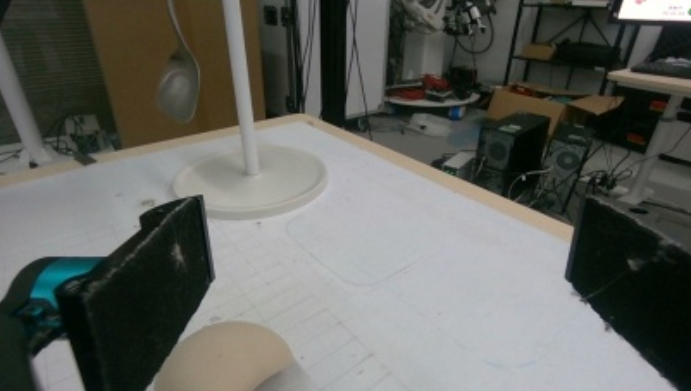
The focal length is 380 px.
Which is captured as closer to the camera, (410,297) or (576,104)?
(410,297)

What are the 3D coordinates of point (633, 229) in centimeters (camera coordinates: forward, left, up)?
(6.7, -5.3, -0.6)

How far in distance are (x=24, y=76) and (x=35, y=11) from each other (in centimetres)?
34.1

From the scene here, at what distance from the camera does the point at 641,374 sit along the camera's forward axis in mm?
268

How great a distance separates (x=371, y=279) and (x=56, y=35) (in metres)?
2.476

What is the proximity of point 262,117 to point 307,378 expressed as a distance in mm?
1990

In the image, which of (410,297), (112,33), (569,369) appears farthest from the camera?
(112,33)

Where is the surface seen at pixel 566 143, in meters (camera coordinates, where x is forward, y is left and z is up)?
(1.526, -0.909, 0.213)

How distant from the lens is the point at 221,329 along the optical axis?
0.787ft

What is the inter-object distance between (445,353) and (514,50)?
3.085 metres

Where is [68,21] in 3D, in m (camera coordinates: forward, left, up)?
(2.019, 1.500, 0.942)

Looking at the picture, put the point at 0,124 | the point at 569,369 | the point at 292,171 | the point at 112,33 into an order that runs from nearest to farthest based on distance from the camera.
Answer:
the point at 569,369, the point at 292,171, the point at 112,33, the point at 0,124

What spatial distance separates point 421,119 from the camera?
276.7 cm

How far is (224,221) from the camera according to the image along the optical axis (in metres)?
0.440

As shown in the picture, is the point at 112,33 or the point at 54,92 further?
the point at 54,92

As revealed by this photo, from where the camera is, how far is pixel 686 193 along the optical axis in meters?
1.844

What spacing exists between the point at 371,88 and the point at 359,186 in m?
2.185

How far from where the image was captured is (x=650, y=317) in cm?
6.5

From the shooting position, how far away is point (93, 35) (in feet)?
4.960

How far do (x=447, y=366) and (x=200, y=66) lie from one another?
1881 millimetres

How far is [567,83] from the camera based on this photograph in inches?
110.88

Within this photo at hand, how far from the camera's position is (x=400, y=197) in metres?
0.497

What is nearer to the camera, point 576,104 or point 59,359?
point 59,359
